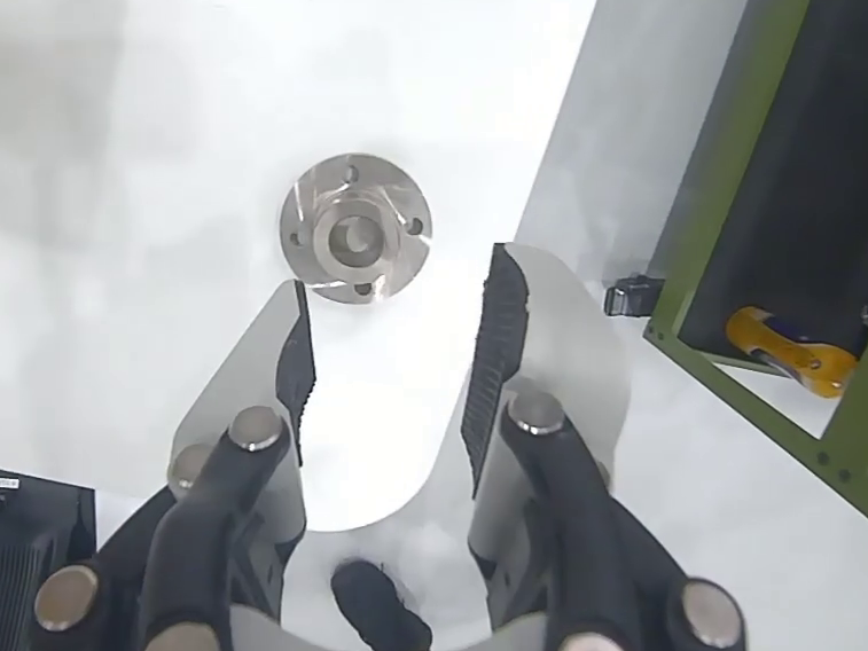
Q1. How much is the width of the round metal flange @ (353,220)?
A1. ~5.6 centimeters.

